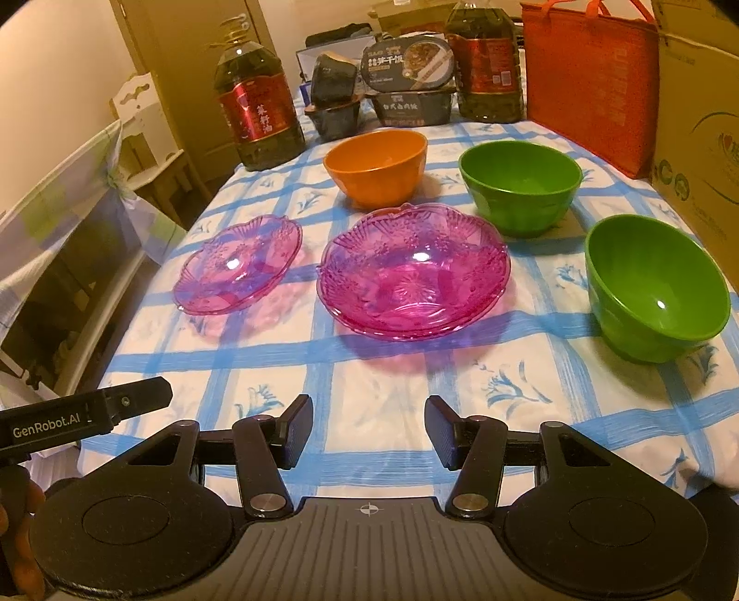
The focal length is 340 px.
Which is further off, the spot at pixel <243, 531> or the spot at pixel <177, 116>?

the spot at pixel <177, 116>

How far away from the viewer does the spot at pixel <372, 142> sit? (Unit: m) Round it.

approximately 0.49 meters

From where this photo was taken, how far away is the spot at pixel <181, 179>? (Unit: m) Round it.

approximately 2.03 meters

dist the spot at pixel <181, 179> to the spot at pixel <271, 428>? (Unit: m) Round it.

approximately 2.53 meters

Tell me the distance from the viewpoint to the spot at pixel <271, 428>. (Unit: m) Round it.

approximately 0.10 meters

Could you check if the spot at pixel <148, 118> is closer to the camera than 3 meters? Reply YES or NO.

YES

